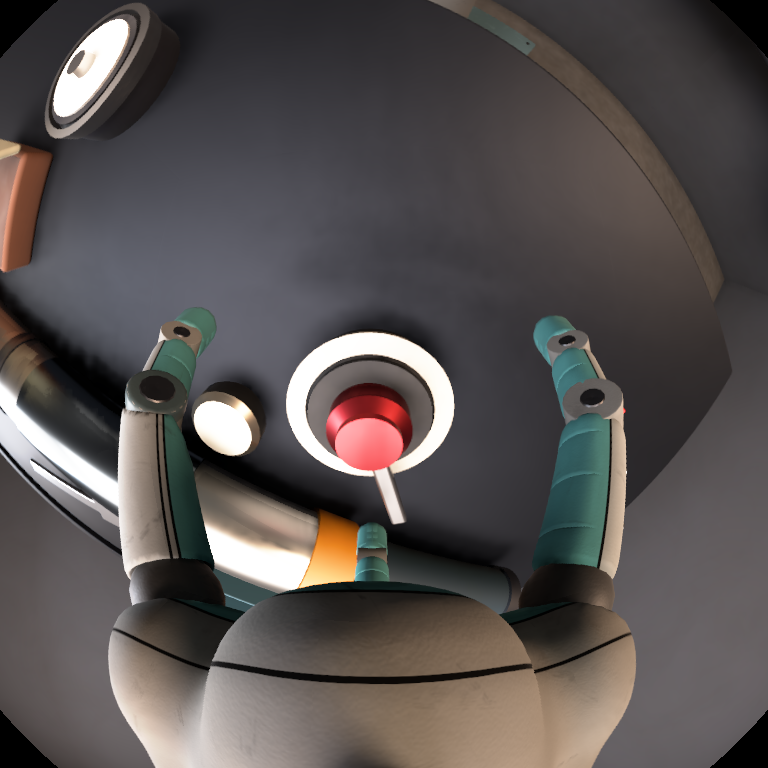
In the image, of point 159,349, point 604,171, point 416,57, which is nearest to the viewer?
point 159,349

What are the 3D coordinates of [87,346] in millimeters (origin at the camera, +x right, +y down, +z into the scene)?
(-330, -42, 221)

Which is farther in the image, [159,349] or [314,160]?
[314,160]

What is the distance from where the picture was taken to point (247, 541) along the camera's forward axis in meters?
0.220

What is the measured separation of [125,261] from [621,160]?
451 mm

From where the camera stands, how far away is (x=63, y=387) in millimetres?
178

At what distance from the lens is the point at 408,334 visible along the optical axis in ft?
0.757

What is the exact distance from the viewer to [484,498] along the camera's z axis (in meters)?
0.319

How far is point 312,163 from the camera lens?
0.170 m

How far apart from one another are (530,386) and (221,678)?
0.281m

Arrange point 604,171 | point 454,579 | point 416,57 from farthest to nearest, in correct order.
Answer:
1. point 454,579
2. point 604,171
3. point 416,57

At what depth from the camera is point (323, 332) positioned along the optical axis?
0.228 metres

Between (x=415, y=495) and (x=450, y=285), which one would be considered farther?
(x=415, y=495)

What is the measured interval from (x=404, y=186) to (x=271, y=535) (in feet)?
0.979

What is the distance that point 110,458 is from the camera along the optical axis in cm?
18.3

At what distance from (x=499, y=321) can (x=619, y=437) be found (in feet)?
0.567

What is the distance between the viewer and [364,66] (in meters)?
0.132

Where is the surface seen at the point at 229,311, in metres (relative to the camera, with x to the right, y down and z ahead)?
(-0.124, -0.058, 0.217)

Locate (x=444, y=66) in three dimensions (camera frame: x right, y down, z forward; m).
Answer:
(0.044, -0.233, 0.132)

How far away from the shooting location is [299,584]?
22.8cm

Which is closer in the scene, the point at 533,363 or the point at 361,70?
the point at 361,70

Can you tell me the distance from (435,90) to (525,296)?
17.6cm

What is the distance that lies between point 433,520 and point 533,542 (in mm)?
188
